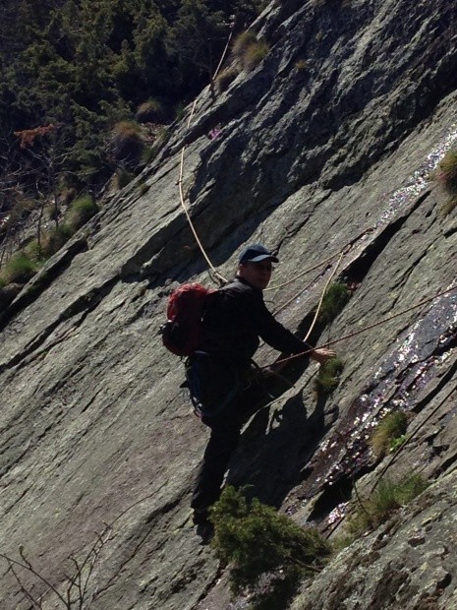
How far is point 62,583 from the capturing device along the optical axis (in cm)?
925

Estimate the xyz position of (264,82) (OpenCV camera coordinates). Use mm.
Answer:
(591, -3618, 15250)

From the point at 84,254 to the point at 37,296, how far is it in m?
1.06

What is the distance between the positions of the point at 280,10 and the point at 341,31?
300cm

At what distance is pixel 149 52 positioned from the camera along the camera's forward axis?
2450 centimetres

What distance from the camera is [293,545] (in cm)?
638

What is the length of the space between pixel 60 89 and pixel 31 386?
14.6 meters

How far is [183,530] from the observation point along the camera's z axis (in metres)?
8.44

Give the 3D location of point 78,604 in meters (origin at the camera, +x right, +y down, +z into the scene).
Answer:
(-1.40, 2.78, 8.73)

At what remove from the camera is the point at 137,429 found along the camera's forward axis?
10469 millimetres

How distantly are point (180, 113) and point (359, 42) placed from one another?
225 inches

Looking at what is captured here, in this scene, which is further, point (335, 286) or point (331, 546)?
point (335, 286)

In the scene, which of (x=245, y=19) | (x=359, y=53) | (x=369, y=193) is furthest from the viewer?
(x=245, y=19)

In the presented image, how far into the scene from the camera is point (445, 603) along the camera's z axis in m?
4.66

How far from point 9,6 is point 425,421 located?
28.6 m

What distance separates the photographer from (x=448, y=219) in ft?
29.6

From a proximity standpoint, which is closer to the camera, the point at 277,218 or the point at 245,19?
the point at 277,218

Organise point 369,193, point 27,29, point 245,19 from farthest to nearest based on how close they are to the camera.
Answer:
1. point 27,29
2. point 245,19
3. point 369,193

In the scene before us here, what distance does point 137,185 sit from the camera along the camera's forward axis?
1695 cm

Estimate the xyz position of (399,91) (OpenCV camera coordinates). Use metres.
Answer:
(2.22, -2.77, 12.20)

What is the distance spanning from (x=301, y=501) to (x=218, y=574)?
35.1 inches

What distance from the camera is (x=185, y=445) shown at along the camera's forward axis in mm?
9578

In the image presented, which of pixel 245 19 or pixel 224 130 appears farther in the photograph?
pixel 245 19
